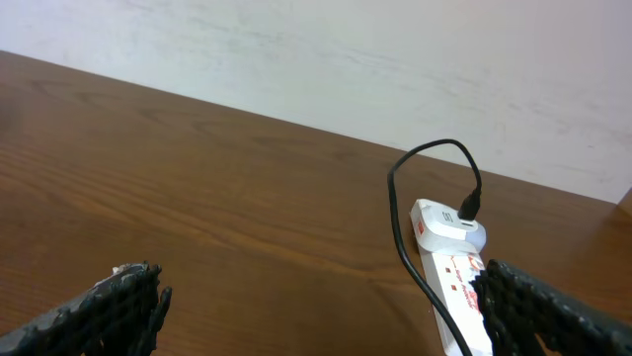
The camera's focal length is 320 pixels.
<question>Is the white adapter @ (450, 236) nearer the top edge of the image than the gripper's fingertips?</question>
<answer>Yes</answer>
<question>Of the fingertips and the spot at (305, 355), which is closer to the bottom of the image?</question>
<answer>The spot at (305, 355)</answer>
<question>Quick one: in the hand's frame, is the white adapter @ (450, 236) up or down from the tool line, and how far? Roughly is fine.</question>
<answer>Down 5 inches</answer>
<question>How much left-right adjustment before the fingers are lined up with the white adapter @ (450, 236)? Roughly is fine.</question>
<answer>Right 5 inches</answer>
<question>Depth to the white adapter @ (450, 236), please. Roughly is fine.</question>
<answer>About 13 inches</answer>
